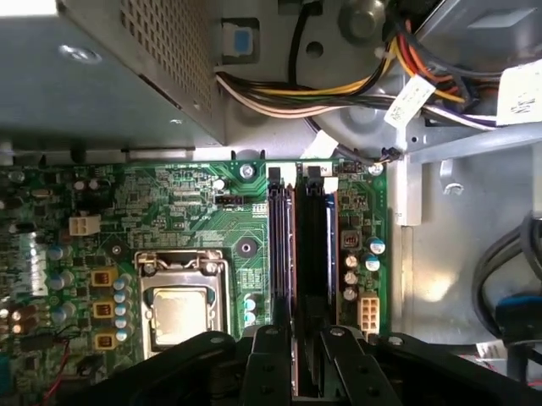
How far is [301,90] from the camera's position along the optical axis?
0.18 meters

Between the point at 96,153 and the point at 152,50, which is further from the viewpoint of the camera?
the point at 96,153

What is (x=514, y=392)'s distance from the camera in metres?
0.07

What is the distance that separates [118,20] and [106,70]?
0.40 inches

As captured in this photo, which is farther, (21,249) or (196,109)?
(21,249)

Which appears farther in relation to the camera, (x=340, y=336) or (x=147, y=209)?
(x=147, y=209)

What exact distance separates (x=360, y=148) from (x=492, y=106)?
7.1cm

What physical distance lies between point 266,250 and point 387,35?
4.91 inches

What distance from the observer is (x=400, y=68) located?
0.19 m

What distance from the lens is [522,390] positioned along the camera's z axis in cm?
7.5

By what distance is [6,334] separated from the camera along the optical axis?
19.4cm

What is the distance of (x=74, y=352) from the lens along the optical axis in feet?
0.64

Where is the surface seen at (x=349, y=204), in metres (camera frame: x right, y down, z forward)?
(0.044, -0.001, 0.189)

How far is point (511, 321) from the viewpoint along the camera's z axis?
0.621ft

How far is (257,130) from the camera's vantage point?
0.20 meters

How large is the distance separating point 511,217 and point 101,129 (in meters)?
0.23

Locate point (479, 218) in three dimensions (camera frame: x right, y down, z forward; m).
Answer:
(0.129, 0.007, 0.206)

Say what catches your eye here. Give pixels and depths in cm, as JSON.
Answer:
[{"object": "CPU socket", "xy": [179, 309], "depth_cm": 18.9}, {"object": "green motherboard", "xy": [204, 212], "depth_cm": 19.0}, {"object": "RAM", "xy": [313, 255], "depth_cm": 17.1}, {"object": "grey perforated power supply", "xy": [128, 59], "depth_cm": 6.7}, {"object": "white connector", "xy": [368, 314], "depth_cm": 18.1}]
